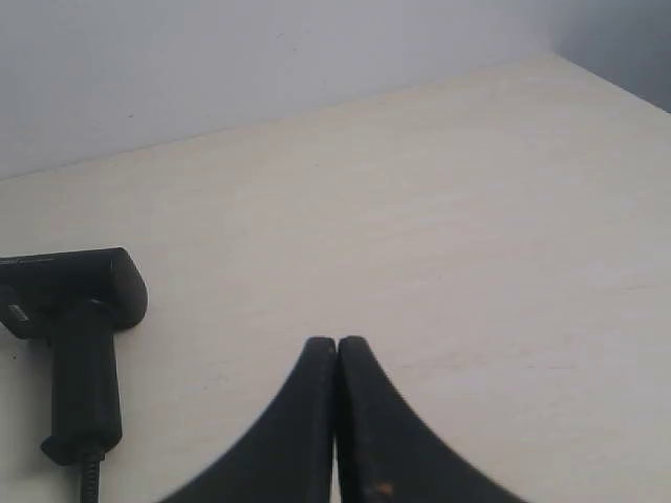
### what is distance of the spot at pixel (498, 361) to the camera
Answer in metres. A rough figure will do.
That's 0.33 metres.

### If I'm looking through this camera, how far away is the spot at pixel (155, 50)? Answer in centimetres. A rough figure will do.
Close to 60 centimetres.

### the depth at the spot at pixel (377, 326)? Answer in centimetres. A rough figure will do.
Roughly 36 centimetres from the viewpoint.

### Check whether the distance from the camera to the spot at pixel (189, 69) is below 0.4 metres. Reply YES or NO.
NO

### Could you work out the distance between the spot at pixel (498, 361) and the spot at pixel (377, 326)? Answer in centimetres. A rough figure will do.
~8 centimetres

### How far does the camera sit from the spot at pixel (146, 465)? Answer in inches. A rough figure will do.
I'd estimate 12 inches.

